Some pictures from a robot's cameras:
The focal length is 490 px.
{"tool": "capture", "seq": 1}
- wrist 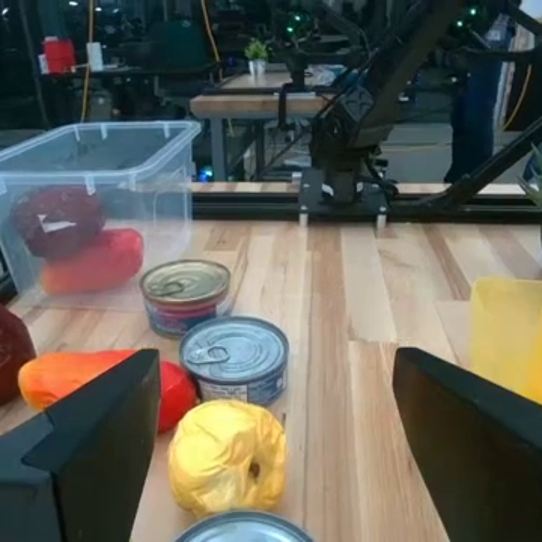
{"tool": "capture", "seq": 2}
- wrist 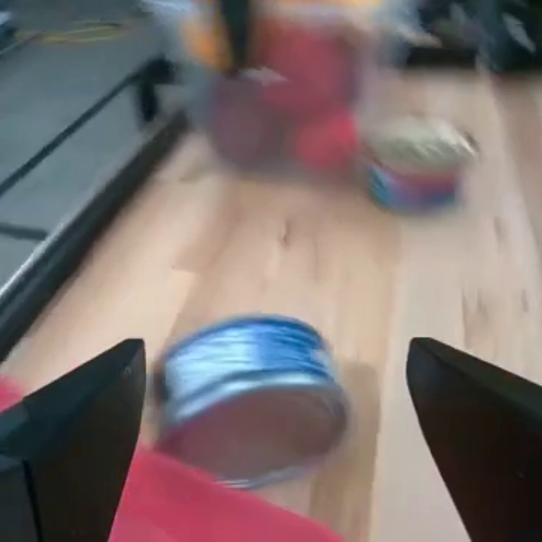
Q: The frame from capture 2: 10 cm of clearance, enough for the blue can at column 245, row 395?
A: yes
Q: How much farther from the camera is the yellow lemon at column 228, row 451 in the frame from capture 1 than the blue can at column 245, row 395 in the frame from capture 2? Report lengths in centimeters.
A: 6.9
